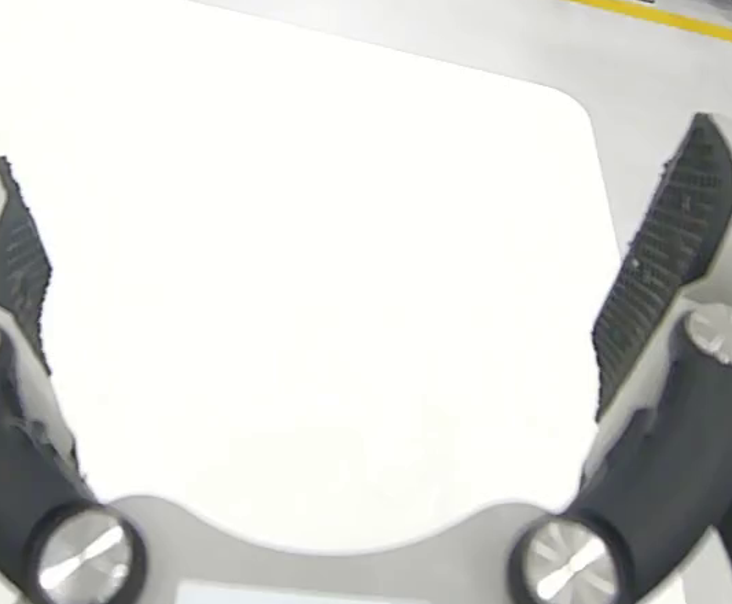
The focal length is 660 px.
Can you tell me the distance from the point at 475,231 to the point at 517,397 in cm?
9.9

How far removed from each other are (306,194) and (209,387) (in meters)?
0.13

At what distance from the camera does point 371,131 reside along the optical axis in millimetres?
423

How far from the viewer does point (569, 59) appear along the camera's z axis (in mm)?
1765

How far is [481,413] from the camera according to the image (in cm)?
34.3

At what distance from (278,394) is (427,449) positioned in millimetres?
72

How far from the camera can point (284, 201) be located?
14.79 inches

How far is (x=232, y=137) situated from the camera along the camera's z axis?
1.282ft

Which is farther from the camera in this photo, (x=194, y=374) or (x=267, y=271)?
(x=267, y=271)

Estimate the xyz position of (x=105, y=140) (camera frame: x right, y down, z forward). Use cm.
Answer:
(-15.2, -9.2, 36.5)

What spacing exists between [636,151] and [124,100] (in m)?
1.47

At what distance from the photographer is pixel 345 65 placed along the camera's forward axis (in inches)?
17.87

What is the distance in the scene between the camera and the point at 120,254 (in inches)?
13.05

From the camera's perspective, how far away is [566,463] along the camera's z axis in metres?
0.34

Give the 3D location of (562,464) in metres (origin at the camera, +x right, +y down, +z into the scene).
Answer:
(0.090, 0.071, 0.342)

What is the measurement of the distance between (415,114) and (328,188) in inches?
3.85

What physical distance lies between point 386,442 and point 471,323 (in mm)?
81

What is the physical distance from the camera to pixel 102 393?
0.976ft

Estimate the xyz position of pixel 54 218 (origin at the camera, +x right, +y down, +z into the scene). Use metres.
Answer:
(-0.162, -0.041, 0.330)
